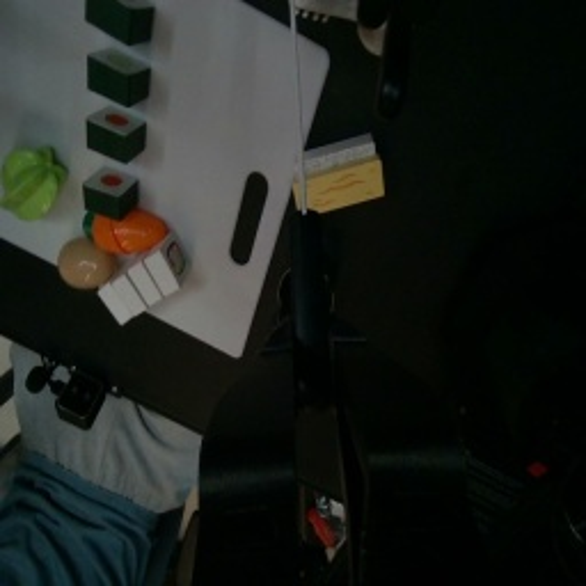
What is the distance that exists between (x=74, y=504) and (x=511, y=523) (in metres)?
0.79

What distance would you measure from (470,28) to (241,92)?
0.612 ft

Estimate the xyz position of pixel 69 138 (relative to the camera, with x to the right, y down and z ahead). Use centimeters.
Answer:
(-22.0, -11.5, 35.1)

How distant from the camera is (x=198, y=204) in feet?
1.19

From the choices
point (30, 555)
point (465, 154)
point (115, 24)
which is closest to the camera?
point (115, 24)

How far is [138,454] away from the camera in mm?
728

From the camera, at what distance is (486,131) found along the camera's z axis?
0.30 meters

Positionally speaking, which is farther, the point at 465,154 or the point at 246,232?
the point at 246,232

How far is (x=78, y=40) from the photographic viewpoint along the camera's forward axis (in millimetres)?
313

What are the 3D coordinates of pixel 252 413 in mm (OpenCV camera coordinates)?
(-9, 20, 82)

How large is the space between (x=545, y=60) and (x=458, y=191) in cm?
9.3

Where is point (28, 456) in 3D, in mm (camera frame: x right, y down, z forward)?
(-560, 258, 753)

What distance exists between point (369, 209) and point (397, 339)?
0.396 feet

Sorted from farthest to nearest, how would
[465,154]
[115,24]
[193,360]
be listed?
[193,360]
[465,154]
[115,24]

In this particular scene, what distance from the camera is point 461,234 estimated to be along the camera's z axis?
338 millimetres

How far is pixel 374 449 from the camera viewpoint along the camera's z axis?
0.07 m

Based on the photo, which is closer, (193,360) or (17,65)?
(17,65)

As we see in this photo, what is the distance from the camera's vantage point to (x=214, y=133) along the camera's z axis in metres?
0.33

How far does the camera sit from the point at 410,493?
0.07 meters

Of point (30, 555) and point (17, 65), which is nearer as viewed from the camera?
point (17, 65)

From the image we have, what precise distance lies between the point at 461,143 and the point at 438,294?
115 millimetres

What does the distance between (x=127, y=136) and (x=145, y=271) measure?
100mm

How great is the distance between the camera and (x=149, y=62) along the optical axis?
1.023ft
